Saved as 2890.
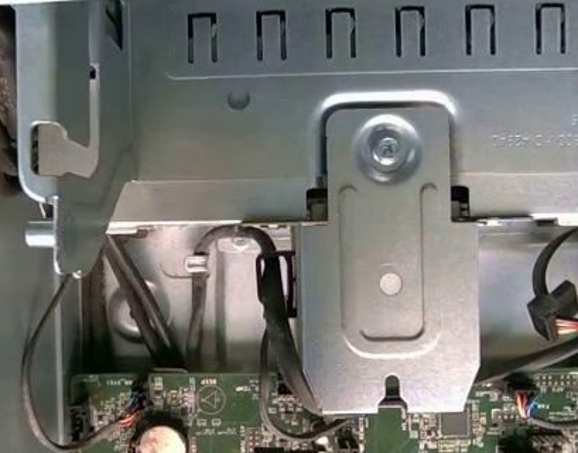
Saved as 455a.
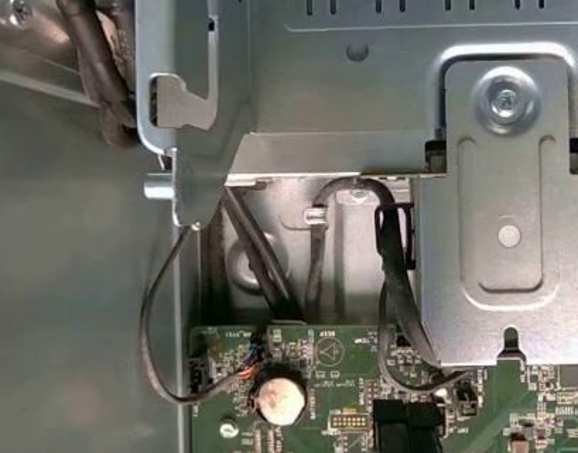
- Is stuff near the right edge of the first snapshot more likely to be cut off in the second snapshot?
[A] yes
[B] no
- [A]
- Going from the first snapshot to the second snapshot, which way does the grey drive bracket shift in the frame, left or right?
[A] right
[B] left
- [A]
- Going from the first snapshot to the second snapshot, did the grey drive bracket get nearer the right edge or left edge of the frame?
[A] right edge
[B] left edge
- [A]
